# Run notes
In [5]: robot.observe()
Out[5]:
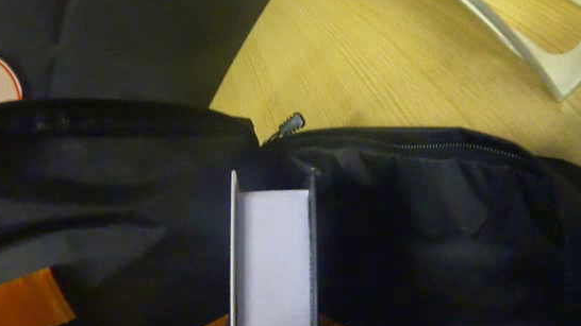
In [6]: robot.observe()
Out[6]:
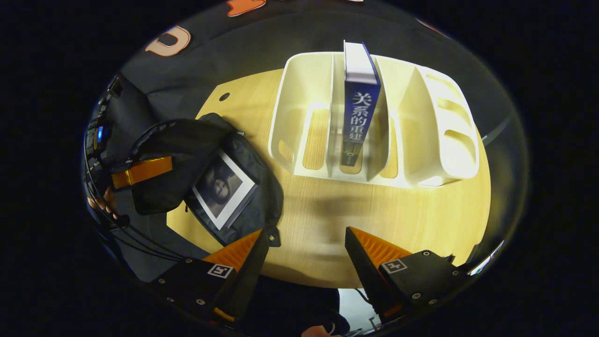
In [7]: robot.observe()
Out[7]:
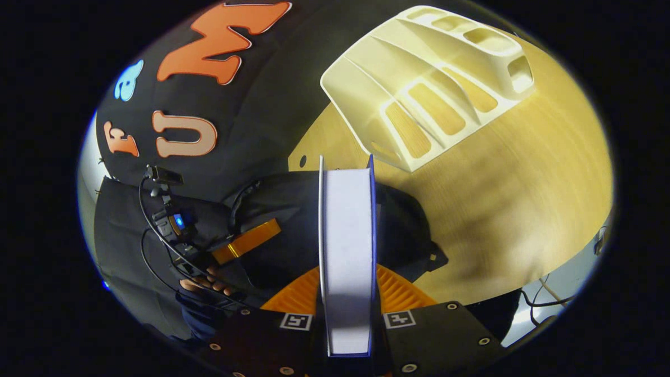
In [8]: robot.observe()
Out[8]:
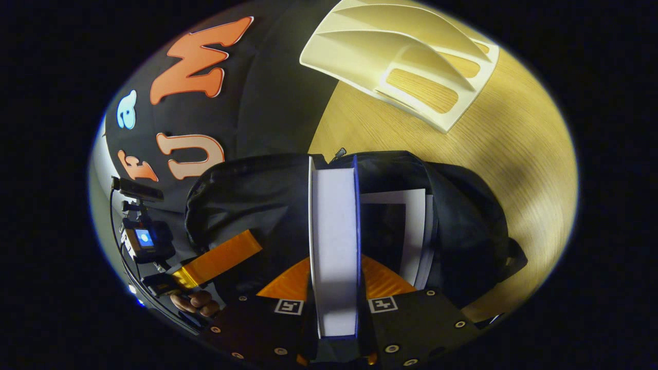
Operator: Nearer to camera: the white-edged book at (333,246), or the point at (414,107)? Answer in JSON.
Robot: {"result": "white-edged book at (333,246)"}
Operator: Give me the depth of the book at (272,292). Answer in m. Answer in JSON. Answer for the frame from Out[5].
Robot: {"result_m": 0.127}
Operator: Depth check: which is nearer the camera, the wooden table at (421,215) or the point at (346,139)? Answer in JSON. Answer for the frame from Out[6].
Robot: {"result": "point at (346,139)"}
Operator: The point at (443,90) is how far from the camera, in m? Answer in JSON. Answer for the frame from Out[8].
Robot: {"result_m": 0.148}
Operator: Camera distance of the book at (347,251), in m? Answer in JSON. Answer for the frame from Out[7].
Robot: {"result_m": 0.105}
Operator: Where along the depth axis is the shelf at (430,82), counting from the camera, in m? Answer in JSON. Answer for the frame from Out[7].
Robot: {"result_m": 0.296}
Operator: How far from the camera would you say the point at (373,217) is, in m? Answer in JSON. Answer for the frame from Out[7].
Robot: {"result_m": 0.108}
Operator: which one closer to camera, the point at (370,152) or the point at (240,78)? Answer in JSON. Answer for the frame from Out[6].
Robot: {"result": "point at (370,152)"}
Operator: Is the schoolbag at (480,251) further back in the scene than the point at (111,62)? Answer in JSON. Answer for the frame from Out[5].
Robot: {"result": false}
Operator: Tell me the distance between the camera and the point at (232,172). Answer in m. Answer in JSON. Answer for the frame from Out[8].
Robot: {"result_m": 0.138}
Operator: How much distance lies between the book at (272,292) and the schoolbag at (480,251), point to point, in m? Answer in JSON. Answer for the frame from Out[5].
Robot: {"result_m": 0.114}
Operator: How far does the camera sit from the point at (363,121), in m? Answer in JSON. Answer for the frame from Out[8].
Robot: {"result_m": 0.340}
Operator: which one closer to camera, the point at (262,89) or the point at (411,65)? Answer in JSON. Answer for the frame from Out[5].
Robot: {"result": "point at (411,65)"}
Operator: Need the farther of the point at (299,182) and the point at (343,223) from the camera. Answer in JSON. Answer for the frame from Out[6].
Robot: {"result": "point at (299,182)"}
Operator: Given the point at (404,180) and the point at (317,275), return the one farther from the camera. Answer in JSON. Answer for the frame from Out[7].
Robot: {"result": "point at (404,180)"}
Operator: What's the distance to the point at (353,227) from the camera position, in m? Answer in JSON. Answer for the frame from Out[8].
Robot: {"result_m": 0.107}
